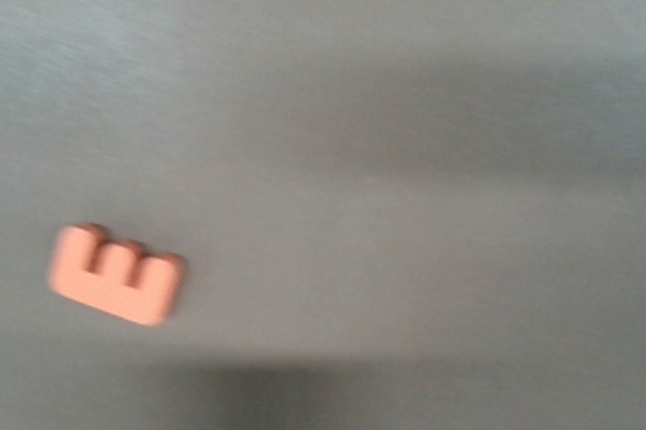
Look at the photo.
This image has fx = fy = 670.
How long is the orange letter physically?

About 1.4 in.

Tell me how wide the orange letter is.

About 0.9 in.

how far away is the orange letter from the camera in this shot

About 7.3 in.

